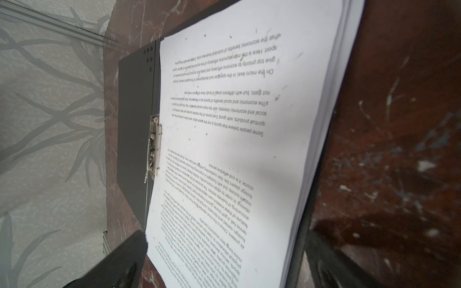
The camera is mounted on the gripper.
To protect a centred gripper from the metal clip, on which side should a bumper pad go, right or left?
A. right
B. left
B
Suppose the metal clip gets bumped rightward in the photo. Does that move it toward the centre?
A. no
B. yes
B
